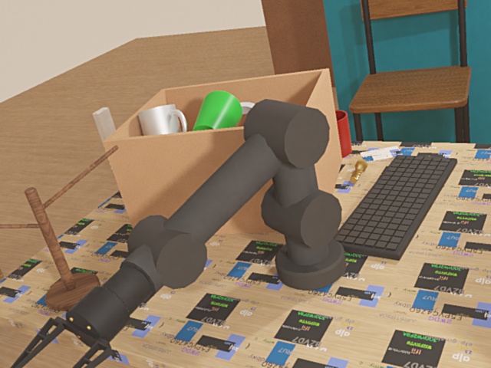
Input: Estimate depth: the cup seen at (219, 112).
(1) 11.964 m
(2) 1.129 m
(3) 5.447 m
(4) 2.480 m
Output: (2)
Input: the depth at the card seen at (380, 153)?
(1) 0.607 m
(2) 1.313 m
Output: (2)
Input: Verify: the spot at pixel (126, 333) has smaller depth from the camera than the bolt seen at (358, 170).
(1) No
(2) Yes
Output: (2)
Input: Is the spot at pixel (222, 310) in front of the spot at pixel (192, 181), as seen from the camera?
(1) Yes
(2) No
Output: (1)
